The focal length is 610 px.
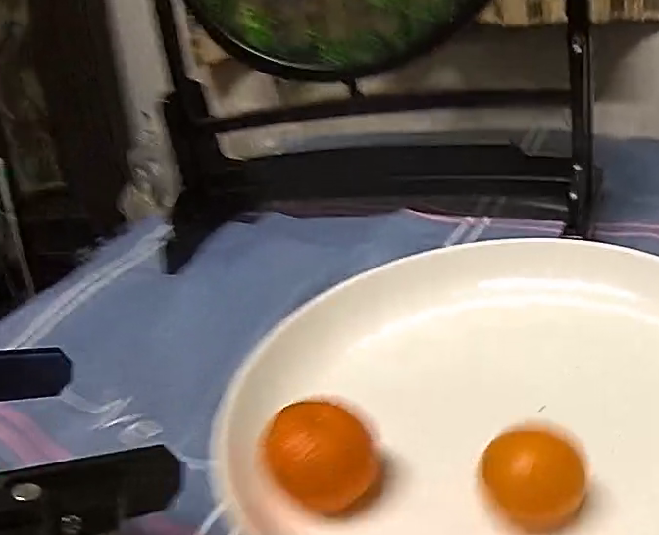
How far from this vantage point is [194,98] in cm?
54.3

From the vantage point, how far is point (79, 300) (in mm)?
508

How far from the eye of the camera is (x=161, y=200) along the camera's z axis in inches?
57.46

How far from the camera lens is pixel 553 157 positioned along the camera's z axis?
0.41 meters

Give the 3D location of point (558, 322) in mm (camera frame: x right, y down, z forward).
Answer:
(122, 28, 305)

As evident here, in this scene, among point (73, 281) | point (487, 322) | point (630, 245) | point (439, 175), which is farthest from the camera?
point (73, 281)

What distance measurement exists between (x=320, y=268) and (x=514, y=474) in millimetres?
257

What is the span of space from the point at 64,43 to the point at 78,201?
436 mm

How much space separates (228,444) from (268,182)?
0.33 metres

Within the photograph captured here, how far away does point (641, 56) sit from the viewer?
0.88 meters

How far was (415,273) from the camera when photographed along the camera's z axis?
1.138 feet

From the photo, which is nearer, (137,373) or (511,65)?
(137,373)

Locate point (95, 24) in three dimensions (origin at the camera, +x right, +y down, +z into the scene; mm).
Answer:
(-659, -679, 1464)

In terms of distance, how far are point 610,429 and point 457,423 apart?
0.07 m

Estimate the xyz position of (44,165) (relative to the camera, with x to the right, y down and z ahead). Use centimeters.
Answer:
(-85.0, -33.9, 163.5)

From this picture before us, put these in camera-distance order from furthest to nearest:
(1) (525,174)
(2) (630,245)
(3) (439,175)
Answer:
(3) (439,175) > (1) (525,174) > (2) (630,245)

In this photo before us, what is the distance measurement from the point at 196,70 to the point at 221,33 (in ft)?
3.42

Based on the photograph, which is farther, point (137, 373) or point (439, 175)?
point (439, 175)

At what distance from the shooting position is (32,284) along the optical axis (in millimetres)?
1885

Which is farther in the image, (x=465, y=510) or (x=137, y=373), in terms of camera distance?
(x=137, y=373)

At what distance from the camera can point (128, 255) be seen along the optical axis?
567 mm

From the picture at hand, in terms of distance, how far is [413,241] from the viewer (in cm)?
44.4

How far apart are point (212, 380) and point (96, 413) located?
8.3 centimetres
